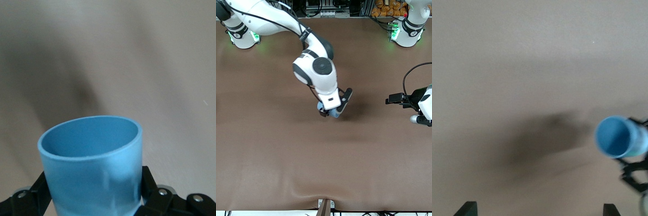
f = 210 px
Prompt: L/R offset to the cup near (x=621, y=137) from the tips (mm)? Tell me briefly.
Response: Just about 122 mm to the right.

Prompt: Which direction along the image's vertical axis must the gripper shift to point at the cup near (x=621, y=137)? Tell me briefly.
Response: The answer is up.

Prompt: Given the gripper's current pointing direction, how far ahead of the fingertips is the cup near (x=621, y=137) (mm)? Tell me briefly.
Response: That'd be 194 mm.

